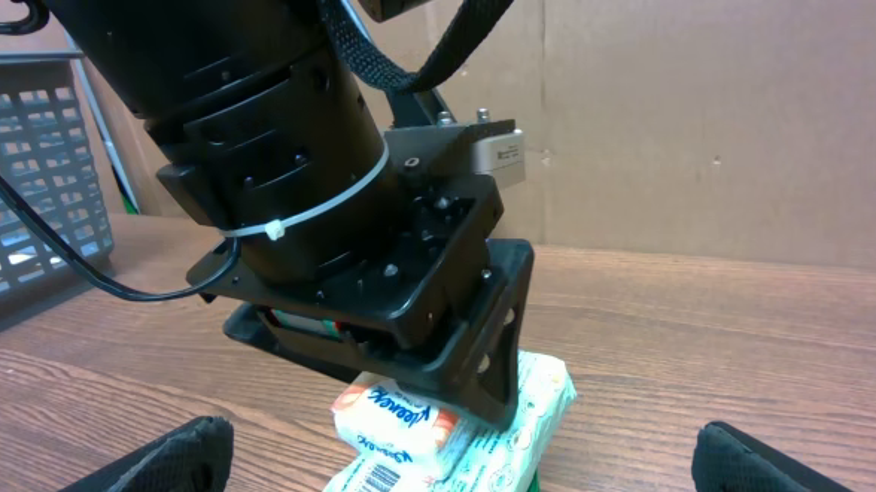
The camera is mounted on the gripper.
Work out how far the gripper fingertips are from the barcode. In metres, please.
0.096 m
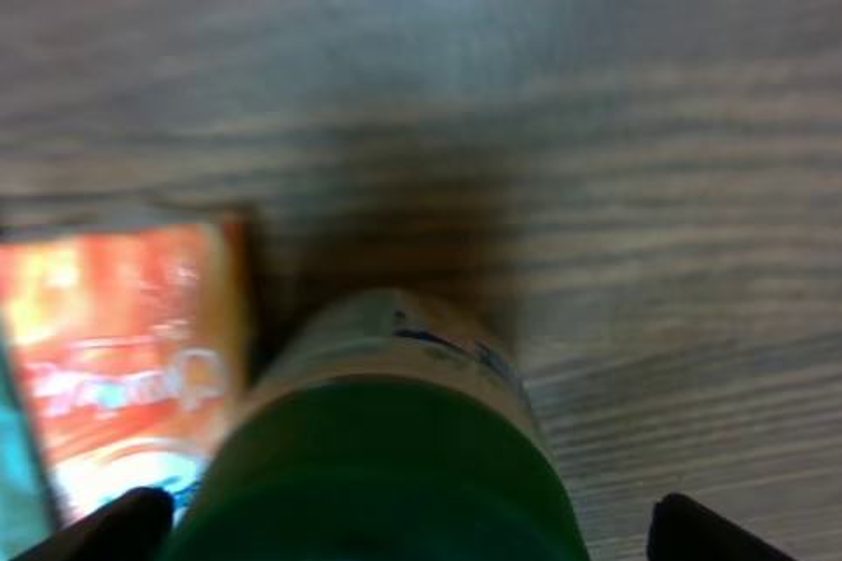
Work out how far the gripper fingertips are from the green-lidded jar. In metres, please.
0.034 m
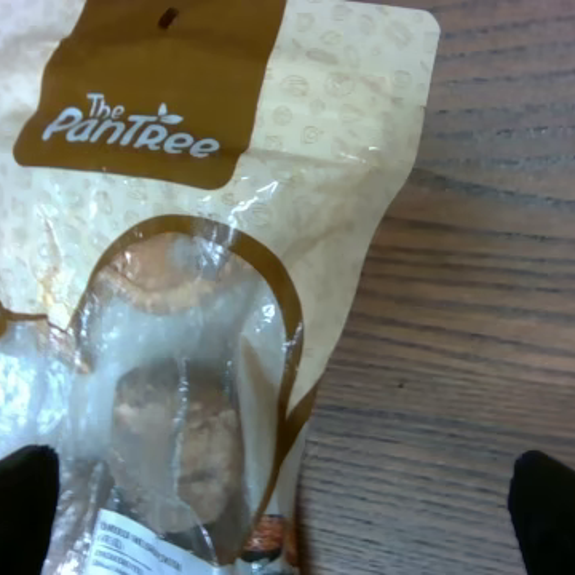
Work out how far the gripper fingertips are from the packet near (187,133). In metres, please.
0.095 m
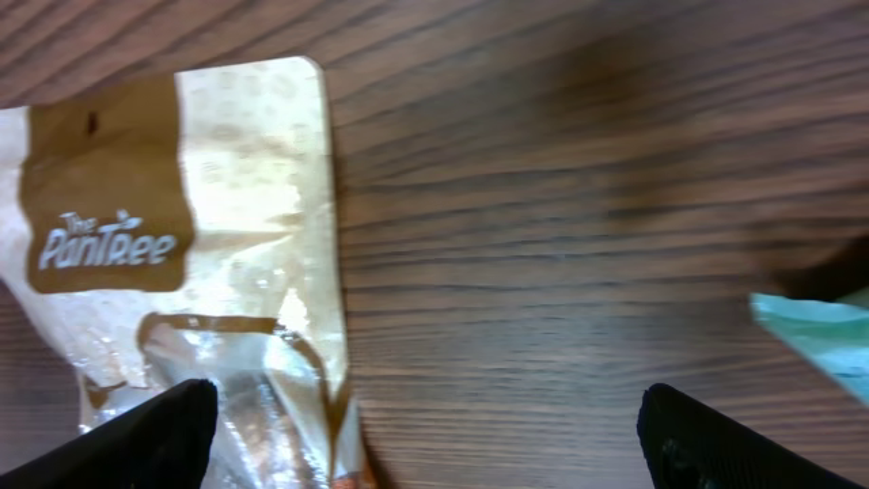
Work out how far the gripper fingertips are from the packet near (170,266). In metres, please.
0.100 m
